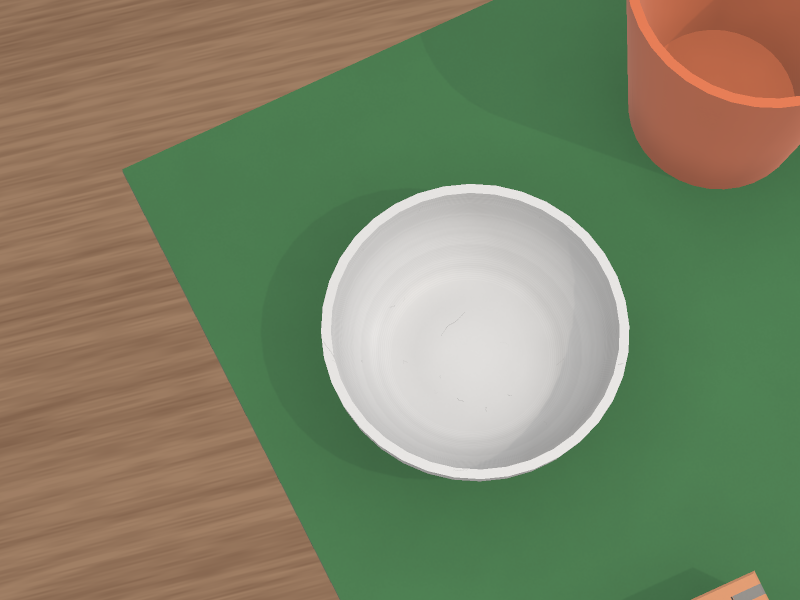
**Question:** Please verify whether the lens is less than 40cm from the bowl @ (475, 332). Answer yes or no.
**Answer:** No.

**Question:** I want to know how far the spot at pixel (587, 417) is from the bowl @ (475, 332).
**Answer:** 5.1cm.

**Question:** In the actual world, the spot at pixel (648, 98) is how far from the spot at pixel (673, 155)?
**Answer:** 3.5cm.

